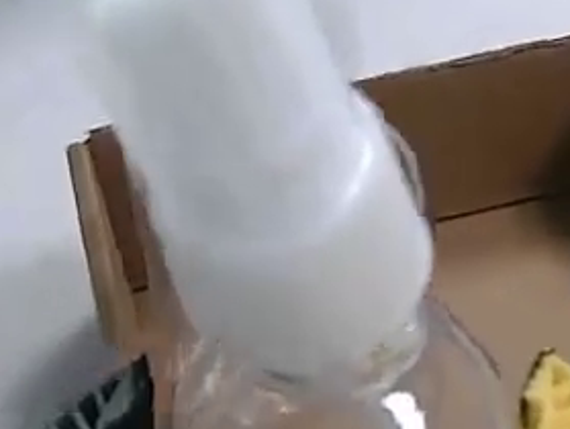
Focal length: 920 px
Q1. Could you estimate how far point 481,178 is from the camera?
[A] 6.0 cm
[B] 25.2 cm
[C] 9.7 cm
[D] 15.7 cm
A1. [B]

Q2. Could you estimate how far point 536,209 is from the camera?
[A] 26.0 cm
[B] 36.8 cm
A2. [A]

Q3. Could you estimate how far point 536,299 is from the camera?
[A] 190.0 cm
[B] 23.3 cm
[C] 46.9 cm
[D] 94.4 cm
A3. [B]

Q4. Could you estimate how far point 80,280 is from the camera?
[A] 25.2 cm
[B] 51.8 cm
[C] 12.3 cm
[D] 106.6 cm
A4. [A]

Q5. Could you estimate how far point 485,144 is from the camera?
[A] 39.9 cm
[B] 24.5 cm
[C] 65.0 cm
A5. [B]

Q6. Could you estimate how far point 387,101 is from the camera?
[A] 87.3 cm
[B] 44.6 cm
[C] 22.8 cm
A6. [C]

